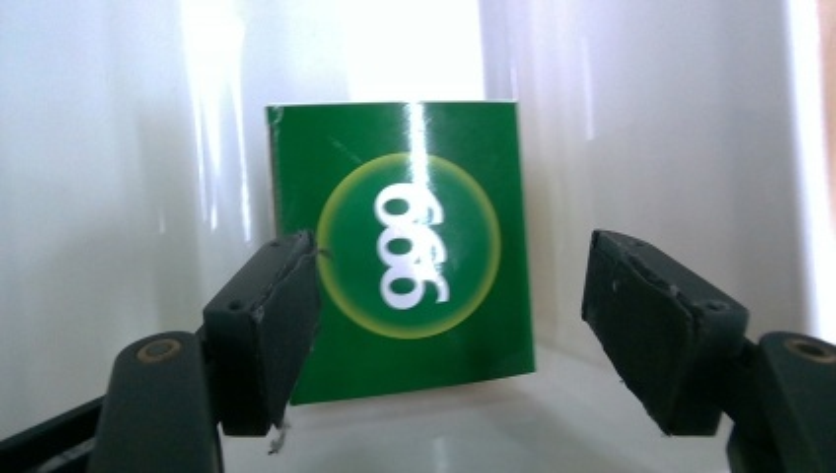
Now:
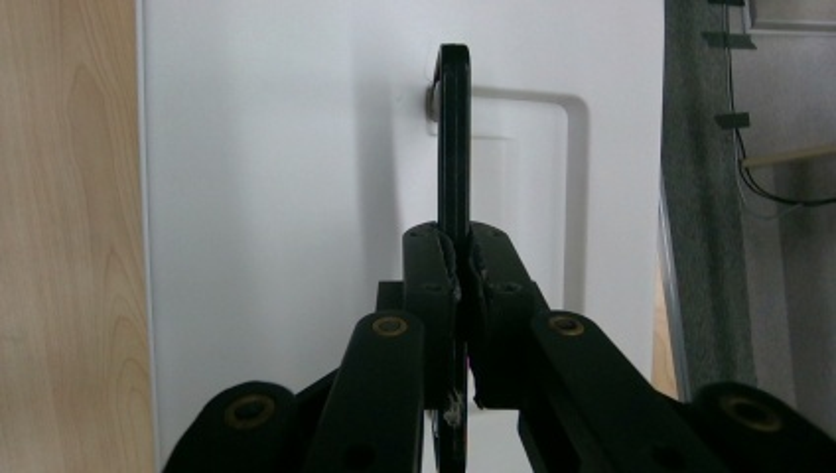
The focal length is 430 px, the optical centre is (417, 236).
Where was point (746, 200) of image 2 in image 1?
out of view
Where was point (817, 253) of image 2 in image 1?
out of view
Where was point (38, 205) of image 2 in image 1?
out of view
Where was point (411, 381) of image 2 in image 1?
on the gripper
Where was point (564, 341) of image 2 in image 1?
on the gripper
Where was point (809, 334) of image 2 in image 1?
out of view
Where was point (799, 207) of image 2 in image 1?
out of view
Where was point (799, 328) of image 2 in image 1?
out of view
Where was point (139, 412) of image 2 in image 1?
out of view
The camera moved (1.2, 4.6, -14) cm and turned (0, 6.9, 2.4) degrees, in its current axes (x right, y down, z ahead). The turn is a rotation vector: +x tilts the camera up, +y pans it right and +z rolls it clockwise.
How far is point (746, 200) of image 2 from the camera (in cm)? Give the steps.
In image 1: out of view, so can't triangulate
Estimated depth ≈ 129.7 cm
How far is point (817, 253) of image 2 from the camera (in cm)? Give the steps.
In image 1: out of view, so can't triangulate
Estimated depth ≈ 138.7 cm
